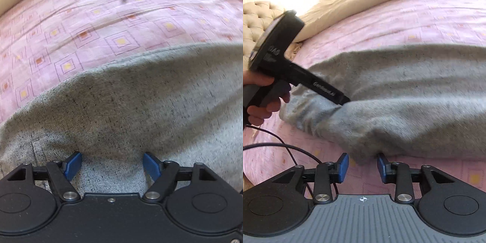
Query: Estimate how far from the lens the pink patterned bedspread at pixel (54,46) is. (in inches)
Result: 7.0 inches
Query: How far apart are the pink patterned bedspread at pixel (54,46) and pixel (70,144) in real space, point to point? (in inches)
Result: 6.1 inches
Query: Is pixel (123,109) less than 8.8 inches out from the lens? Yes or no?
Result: yes
